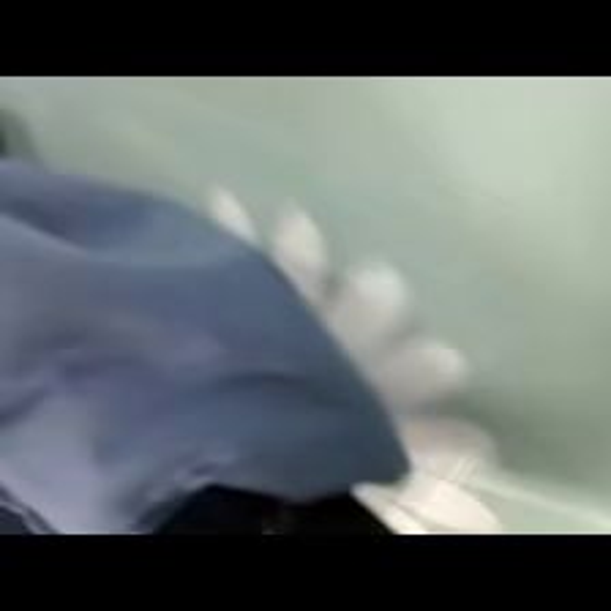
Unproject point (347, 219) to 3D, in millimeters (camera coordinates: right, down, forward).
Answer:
(18, -26, 134)

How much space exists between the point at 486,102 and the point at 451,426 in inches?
2.81

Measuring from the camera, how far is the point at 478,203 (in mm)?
114

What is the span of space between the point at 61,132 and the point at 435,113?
0.112 m

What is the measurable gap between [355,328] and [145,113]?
74 millimetres

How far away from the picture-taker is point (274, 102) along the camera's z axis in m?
0.131

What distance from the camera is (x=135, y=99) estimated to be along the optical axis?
0.155 meters

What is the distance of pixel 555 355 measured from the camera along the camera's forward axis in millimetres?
120

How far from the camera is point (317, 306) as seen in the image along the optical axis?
0.143 metres

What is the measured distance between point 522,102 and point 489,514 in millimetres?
94

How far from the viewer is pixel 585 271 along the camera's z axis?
10.9 cm

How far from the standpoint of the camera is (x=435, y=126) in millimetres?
112

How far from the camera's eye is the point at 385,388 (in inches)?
5.90

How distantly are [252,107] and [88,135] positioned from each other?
0.059m

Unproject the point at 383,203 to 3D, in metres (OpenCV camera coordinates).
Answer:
(0.024, -0.028, 0.126)

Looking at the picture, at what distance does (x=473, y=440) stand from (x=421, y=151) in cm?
6.6

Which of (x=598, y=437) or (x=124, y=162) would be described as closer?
(x=598, y=437)

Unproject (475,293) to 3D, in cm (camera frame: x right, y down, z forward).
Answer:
(4.2, -0.9, 12.3)

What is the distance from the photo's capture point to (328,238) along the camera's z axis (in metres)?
0.139
